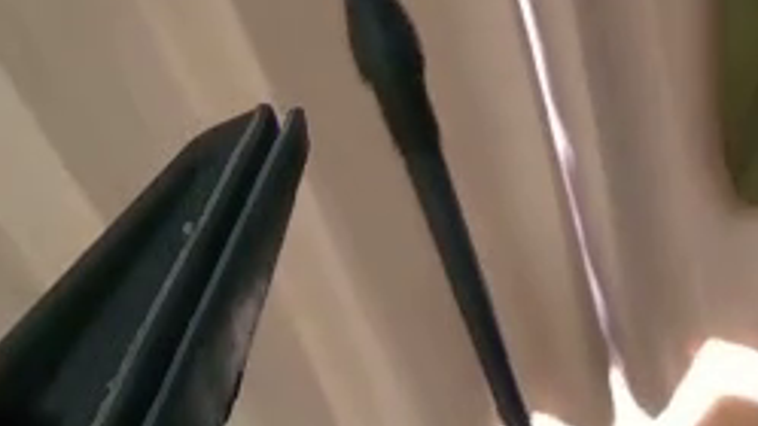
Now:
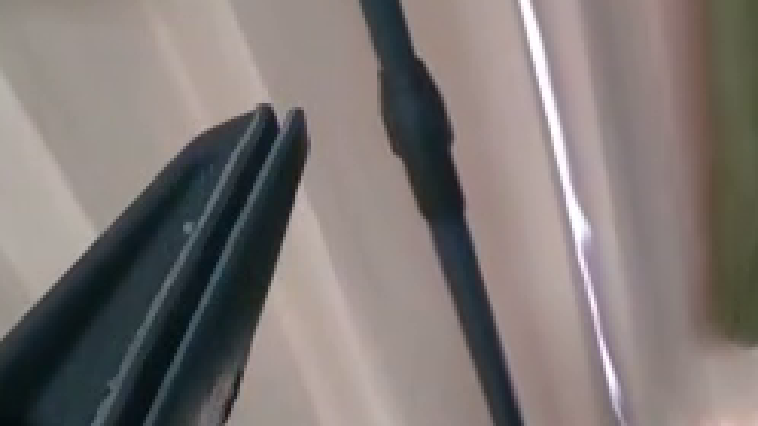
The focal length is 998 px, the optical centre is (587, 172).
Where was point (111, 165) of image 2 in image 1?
[80, 99]
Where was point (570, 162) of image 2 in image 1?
[552, 86]
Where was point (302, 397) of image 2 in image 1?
[290, 326]
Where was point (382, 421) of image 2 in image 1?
[370, 348]
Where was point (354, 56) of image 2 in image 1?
out of view
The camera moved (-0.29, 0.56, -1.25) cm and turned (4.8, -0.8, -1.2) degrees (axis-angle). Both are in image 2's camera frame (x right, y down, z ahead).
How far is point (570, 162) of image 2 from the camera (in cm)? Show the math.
Same point in image 1: (552, 86)
Lens distortion: small
Without the rotation = (552, 86) rotated by (-4.8, 0.8, 1.2) degrees = (567, 169)
Parallax in y = 169 - 162 = 7 px, too small to triangulate
Depth ≈ 79.5 cm
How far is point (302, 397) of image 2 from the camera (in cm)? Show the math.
Same point in image 1: (290, 326)
Lens distortion: small
Without the rotation = (290, 326) rotated by (-4.8, 0.8, 1.2) degrees = (296, 406)
Parallax in y = 406 - 397 = 9 px, too small to triangulate
Depth ≈ 94.1 cm
